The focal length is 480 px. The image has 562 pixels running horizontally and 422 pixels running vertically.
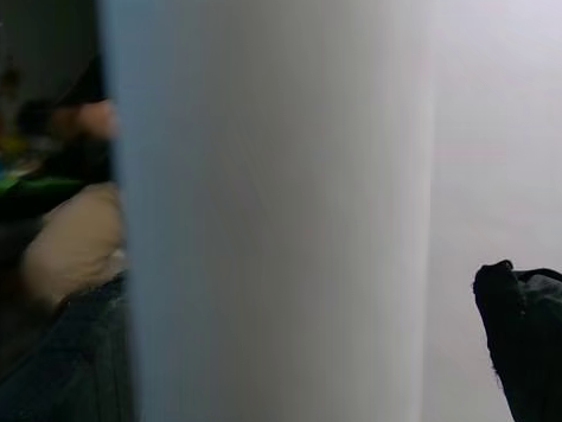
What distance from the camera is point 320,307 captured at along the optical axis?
62mm

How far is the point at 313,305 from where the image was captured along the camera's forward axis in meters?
0.062

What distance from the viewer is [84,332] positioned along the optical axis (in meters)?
0.071

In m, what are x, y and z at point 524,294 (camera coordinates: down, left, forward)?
(0.015, -0.042, 0.082)

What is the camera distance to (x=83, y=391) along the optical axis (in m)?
0.065

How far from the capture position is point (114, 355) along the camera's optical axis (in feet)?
0.238

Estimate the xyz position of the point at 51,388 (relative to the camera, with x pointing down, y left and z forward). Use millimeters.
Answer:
(24, 31, 62)

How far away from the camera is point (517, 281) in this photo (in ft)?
0.279

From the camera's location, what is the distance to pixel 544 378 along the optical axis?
74 mm

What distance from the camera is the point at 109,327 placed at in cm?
7.3

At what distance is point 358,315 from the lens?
6.4 cm
